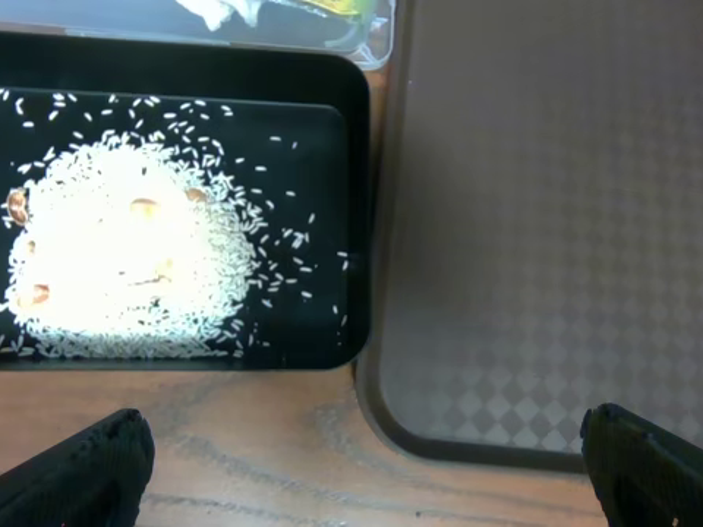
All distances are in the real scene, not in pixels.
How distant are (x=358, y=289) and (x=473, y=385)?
9.1 cm

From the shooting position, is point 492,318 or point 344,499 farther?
point 492,318

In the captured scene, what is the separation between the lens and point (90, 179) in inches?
11.58

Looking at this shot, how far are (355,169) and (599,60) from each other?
0.212 meters

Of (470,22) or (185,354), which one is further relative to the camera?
(470,22)

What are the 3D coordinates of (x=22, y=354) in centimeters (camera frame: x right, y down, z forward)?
(-18.2, 5.1, 26.6)

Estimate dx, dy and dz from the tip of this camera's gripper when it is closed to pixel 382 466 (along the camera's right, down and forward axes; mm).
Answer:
(17, 82, 176)

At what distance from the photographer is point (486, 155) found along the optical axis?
0.325m

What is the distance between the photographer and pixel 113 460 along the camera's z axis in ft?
0.271

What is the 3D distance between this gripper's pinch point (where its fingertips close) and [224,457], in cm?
20.0

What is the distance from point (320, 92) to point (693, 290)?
11.16 inches

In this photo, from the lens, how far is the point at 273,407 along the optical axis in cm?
27.4

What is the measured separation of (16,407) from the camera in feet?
0.863

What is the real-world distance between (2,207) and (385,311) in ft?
0.778

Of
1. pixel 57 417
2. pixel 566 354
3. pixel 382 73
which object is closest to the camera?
pixel 57 417

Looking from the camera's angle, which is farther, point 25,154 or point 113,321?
point 25,154

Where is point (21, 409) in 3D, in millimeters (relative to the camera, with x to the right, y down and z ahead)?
(-181, 80, 263)

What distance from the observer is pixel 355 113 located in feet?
1.022

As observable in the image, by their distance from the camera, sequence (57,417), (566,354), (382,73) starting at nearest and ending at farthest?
(57,417), (566,354), (382,73)

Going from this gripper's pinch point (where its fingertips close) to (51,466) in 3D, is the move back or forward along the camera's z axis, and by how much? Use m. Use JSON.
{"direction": "back", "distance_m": 0.026}

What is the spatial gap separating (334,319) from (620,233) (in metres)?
0.203

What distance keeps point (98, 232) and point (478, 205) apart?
0.237 m

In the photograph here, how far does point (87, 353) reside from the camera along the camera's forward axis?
10.58 inches

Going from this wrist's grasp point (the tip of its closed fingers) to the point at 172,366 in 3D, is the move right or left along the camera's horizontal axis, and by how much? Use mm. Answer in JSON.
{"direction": "left", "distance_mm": 98}

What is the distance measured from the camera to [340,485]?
26.7 centimetres

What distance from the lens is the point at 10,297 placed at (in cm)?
27.3

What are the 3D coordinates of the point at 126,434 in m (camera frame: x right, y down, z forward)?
(-0.041, 0.031, 0.087)
